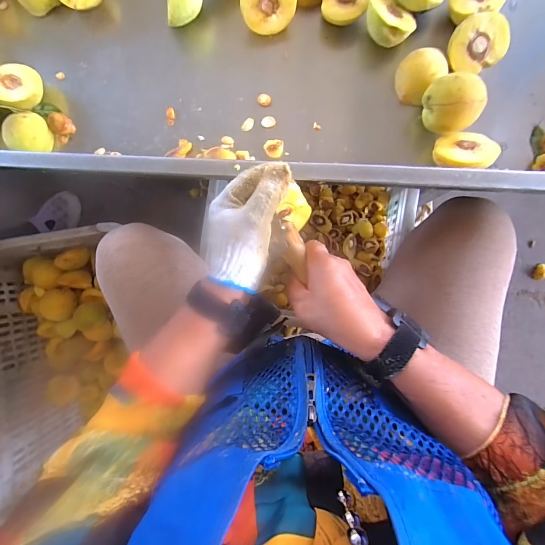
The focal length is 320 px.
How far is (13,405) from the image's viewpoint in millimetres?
677

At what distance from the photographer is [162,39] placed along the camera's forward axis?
0.432 meters

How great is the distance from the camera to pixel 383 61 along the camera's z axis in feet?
1.384

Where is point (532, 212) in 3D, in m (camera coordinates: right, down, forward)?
(0.618, -0.142, 0.750)

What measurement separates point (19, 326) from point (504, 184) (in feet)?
2.985

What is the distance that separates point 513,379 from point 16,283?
120.0cm

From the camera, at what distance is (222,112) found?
42.2 cm

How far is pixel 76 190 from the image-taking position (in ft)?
2.652

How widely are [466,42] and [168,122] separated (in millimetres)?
373

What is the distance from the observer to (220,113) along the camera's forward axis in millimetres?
422

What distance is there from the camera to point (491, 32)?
35.3 cm

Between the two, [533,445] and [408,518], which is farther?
[533,445]

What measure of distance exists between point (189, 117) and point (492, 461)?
48.4 cm

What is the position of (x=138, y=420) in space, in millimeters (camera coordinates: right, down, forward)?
(-114, 126, 270)

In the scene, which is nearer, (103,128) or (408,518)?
(408,518)

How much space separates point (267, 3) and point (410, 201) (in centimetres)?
34.3

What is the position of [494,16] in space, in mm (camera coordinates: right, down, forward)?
(244, -281, 346)

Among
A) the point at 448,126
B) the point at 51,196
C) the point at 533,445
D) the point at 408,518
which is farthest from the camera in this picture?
the point at 51,196

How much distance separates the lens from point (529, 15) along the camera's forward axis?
0.397 meters

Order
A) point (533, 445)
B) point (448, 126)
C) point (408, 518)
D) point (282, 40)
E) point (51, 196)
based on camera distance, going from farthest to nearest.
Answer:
point (51, 196) → point (282, 40) → point (448, 126) → point (533, 445) → point (408, 518)

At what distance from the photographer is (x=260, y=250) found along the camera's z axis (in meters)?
0.290

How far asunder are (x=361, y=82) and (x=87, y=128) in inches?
14.71

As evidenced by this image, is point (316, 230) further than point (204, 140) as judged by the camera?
Yes
